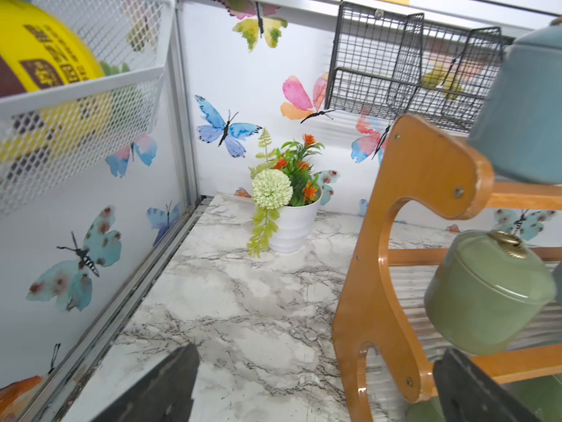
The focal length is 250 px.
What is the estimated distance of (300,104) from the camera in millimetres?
510

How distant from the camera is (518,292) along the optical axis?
0.16 metres

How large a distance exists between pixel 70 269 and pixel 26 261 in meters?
0.06

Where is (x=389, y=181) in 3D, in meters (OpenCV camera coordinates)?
(0.098, -0.025, 0.216)

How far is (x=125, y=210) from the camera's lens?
47.3 cm

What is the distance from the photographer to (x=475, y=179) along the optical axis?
127 mm

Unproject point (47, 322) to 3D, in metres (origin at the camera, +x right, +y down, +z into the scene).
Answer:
(-0.290, 0.131, 0.360)

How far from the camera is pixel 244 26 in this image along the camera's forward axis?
0.46m

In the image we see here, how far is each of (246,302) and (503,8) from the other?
2.026 feet

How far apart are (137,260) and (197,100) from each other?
31.2 centimetres

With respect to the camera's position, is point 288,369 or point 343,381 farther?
point 288,369

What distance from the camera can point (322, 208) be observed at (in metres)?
0.63

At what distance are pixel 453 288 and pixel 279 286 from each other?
0.952 ft

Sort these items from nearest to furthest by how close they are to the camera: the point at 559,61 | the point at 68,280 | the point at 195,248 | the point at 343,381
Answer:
the point at 559,61
the point at 343,381
the point at 68,280
the point at 195,248

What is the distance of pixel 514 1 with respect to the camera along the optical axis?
1.222 feet

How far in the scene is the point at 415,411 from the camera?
25.3 cm

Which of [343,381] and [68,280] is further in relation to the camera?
[68,280]

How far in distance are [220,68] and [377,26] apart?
29.0 centimetres

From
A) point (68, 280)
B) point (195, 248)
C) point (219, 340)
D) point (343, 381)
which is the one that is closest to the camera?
point (343, 381)

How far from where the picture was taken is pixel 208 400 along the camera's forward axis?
1.000 ft

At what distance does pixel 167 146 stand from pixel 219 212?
16.0cm

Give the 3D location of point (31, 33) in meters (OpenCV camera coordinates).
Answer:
(-0.121, -0.082, 0.144)

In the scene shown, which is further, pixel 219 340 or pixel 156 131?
pixel 156 131
